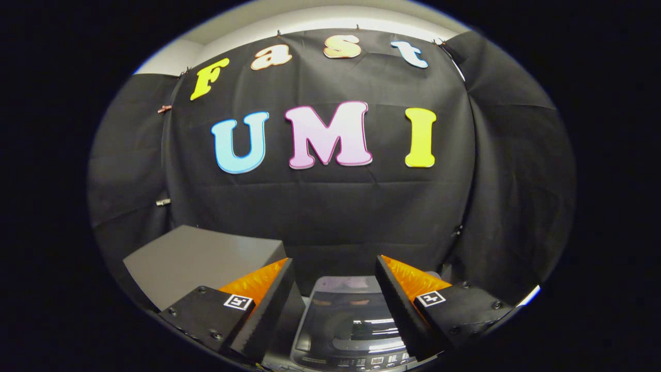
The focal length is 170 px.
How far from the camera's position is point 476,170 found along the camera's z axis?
0.62 m

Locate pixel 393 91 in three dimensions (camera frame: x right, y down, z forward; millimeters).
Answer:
(263, -517, 594)

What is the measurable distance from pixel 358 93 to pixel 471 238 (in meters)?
0.98

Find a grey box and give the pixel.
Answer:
(201, 256)

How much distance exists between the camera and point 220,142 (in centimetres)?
69.5

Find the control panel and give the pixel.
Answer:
(372,360)

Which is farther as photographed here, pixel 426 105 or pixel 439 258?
pixel 439 258

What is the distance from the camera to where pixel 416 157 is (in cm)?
65.5

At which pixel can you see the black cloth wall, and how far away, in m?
(335, 217), 0.728 m

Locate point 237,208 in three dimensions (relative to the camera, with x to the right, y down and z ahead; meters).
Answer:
(-0.496, 0.092, 0.764)

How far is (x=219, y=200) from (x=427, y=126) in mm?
1120

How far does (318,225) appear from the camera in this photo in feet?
2.44

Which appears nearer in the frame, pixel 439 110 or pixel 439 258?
pixel 439 110

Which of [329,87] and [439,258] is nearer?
[329,87]

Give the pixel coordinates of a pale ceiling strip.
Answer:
(320,15)

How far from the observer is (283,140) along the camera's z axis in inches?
26.55

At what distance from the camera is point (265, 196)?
734 millimetres

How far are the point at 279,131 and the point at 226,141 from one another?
30.7 cm

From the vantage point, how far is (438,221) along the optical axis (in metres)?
0.71

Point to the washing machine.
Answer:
(351, 330)

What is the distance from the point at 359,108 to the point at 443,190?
1.851 feet

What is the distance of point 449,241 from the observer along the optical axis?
729 millimetres
